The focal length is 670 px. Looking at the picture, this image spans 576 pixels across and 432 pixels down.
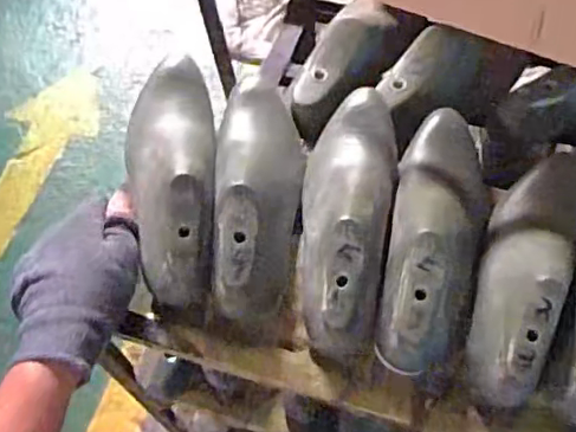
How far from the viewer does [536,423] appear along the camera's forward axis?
48.4 cm

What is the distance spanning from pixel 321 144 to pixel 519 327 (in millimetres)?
240

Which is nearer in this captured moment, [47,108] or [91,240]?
[91,240]

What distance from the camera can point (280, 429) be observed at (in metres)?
0.73

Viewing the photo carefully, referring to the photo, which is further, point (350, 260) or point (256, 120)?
point (256, 120)

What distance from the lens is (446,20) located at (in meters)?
0.55

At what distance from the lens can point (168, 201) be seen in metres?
0.52

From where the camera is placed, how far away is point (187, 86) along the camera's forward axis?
0.61 m

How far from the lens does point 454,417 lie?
1.635 feet

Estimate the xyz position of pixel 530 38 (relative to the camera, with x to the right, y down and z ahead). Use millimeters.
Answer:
(194, -142, 526)

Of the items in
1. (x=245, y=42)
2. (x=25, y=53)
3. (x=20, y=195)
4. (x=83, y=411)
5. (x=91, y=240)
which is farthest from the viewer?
(x=25, y=53)

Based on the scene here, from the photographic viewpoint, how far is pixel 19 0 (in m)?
2.23

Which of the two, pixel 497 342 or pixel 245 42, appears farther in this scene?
pixel 245 42

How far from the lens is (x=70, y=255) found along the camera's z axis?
53.3 cm

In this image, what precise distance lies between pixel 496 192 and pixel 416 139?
86 mm

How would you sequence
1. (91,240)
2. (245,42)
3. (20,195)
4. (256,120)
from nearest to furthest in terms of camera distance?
(91,240) < (256,120) < (245,42) < (20,195)

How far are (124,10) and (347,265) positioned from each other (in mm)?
1920

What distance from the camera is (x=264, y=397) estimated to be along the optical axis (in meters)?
0.76

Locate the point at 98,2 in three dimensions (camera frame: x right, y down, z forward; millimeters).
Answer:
(-607, -687, 2211)

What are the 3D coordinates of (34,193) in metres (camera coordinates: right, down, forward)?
(-0.684, -0.060, 1.862)

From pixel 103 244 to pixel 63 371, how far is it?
0.10m

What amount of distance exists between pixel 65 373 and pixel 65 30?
187.9cm

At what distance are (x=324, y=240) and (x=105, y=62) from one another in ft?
5.63
